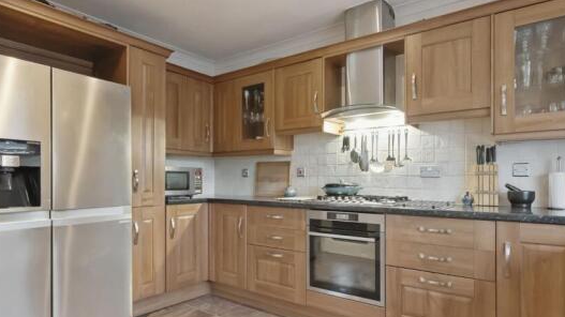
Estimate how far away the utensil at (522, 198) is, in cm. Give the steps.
Edge pixels: (507, 196), (535, 196)
Physical span ~ 17.7 cm
Apparent span = 535 - 507 = 28 px
Focal length ~ 310 px
Distance = focal length * physical span / apparent span = 310 * 17.7 / 28 = 196.0 cm
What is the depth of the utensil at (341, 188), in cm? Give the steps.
Edge pixels: (322, 188), (361, 188)
Physical span ~ 31.8 cm
Apparent span = 361 - 322 = 39 px
Distance = focal length * physical span / apparent span = 310 * 31.8 / 39 = 252.8 cm
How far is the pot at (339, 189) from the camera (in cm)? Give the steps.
Edge pixels: (322, 188), (361, 188)
Physical span ~ 31.6 cm
Apparent span = 361 - 322 = 39 px
Distance = focal length * physical span / apparent span = 310 * 31.6 / 39 = 251.2 cm
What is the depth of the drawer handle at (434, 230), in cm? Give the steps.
Edge pixels: (417, 229), (451, 232)
Physical span ~ 20.4 cm
Apparent span = sqrt((451 - 417)**2 + (232 - 229)**2) = 34 px
Distance = focal length * physical span / apparent span = 310 * 20.4 / 34 = 186.0 cm
